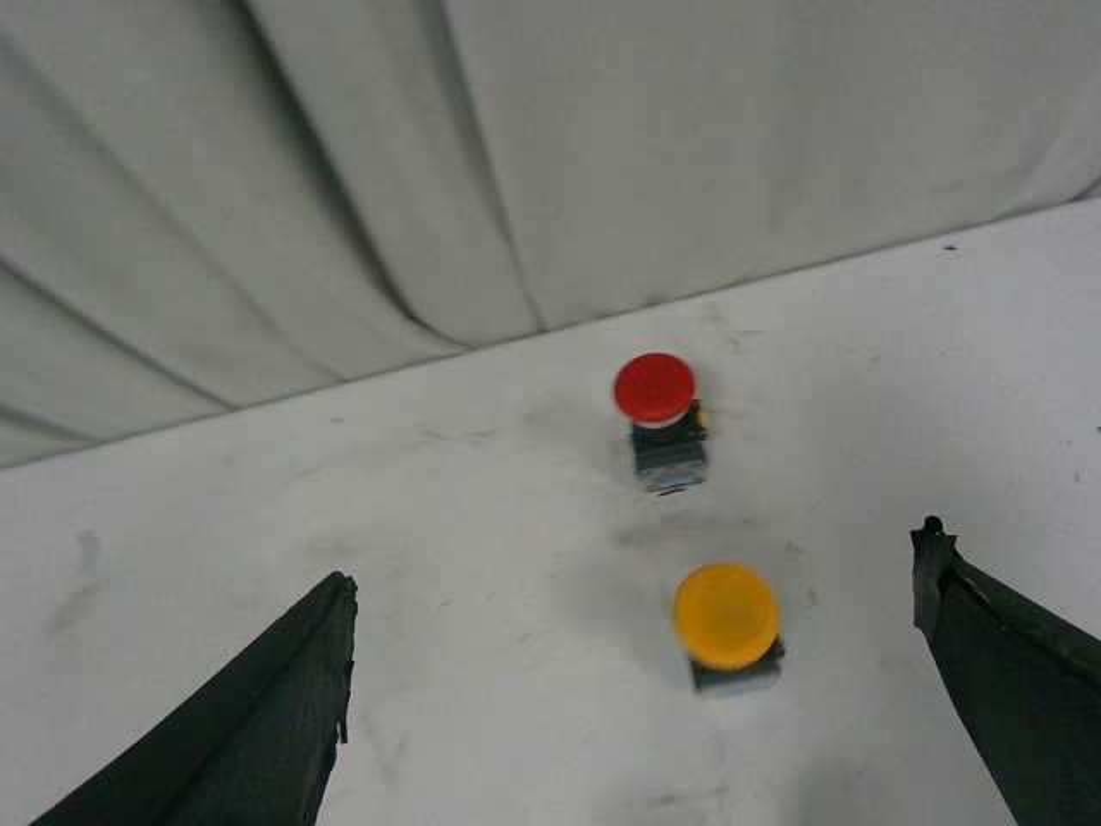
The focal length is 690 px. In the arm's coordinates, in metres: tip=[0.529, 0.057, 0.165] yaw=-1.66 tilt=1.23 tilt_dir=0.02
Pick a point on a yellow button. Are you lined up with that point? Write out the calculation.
Yellow button: pixel (723, 616)
Going straight down, the gripper lands: below the image
Offset right in the image ≈ 0.013 m
Offset up in the image ≈ 0.056 m
Image right, in the arm's axes = (cos(yaw), sin(yaw)) = (cos(-1.66), sin(-1.66)) = (-0.089, -0.996)
Image up, in the arm's axes = (-sin(yaw), cos(yaw)) = (0.996, -0.089)
Move = offset right * image right + offset up * image up = 0.013 * (-0.089, -0.996) + 0.056 * (0.996, -0.089) = (0.055, -0.018) m
New position = tip + move = (0.529, 0.057) + (0.055, -0.018) = (0.584, 0.039) m
Length of the move = sqrt(0.055^2 + (-0.018)^2) = 0.058 m
Lined up (within 0.02 m)? 0.058 >= 0.02, so no
